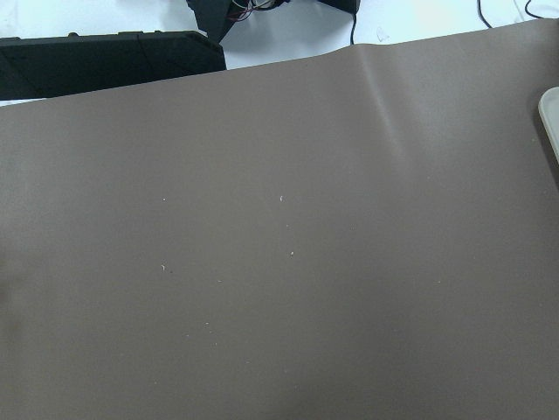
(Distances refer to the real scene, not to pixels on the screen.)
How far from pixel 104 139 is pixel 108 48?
122 mm

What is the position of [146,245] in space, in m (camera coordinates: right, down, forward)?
(-0.162, 0.040, 0.493)

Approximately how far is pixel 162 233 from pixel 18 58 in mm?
318

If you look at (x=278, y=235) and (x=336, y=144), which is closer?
(x=278, y=235)

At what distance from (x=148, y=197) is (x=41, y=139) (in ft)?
0.56

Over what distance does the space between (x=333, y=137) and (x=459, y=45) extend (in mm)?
240

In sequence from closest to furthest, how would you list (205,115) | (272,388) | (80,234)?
(272,388) → (80,234) → (205,115)

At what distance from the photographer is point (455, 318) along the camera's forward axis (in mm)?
467

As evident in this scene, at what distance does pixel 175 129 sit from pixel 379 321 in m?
0.35

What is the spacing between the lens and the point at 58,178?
519mm

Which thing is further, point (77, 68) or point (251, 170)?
point (77, 68)

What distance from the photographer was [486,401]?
0.44 m

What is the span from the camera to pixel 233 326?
464 mm

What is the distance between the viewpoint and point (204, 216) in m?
0.50

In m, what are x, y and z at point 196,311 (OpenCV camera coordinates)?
(-0.097, 0.115, 0.469)

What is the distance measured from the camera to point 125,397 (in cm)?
44.0

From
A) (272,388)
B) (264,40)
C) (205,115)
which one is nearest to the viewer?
(272,388)

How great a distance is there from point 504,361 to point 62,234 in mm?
537

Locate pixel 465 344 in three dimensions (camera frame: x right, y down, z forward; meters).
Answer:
(0.209, 0.149, 0.459)

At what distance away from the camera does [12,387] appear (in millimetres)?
442

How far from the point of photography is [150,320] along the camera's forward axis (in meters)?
0.47

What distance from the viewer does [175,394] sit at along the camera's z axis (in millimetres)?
442

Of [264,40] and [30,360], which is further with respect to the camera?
[264,40]
